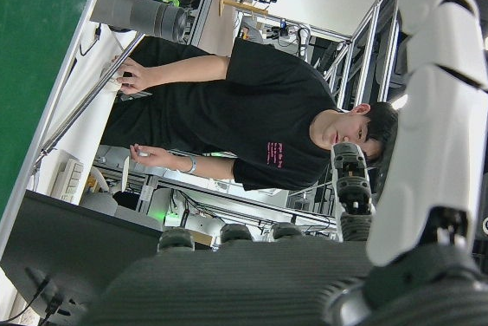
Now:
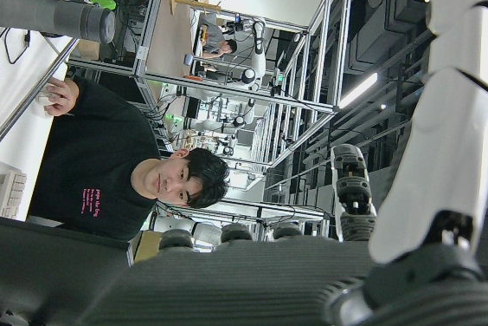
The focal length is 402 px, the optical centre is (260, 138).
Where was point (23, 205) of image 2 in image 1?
[78, 194]
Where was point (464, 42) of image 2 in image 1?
moved
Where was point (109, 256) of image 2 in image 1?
hidden
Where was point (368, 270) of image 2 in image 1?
on the gripper
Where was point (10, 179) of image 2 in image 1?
[70, 167]
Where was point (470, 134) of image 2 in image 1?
moved
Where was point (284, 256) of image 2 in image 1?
on the gripper
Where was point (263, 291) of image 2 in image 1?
on the gripper
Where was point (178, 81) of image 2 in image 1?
hidden
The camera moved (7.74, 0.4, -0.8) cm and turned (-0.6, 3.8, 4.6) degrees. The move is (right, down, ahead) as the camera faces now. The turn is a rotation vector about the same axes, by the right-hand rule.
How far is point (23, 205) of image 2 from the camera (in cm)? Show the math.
In image 1: (78, 194)
Lens distortion: small
Without the rotation = (78, 194) rotated by (0.6, -3.8, -4.6) degrees = (50, 207)
Disparity in x = 50 - 23 = 27 px
Pixels from centre = 50 - 260 = -210 px
Depth = (focal length * move right - pixels from centre * move ahead) / disparity = (402 * 7.74 - (-210) * (-0.8)) / 27 = (3111.48 - 168) / 27 = 2943.48 / 27 = 109.0 cm
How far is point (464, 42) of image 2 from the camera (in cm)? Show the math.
In image 1: it moved, so can't triangulate
Depth by eye: about 11.3 cm
